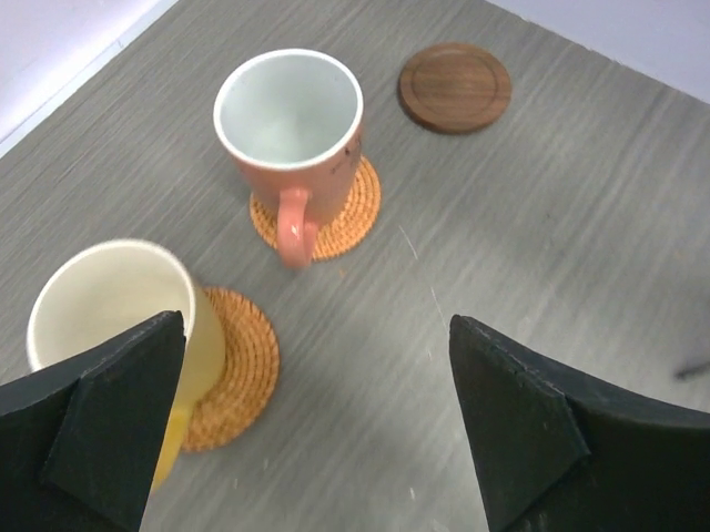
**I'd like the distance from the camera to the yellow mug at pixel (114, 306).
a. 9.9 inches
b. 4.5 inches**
a

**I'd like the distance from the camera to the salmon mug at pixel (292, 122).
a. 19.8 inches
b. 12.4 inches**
b

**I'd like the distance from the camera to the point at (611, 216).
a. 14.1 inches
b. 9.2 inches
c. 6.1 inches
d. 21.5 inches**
a

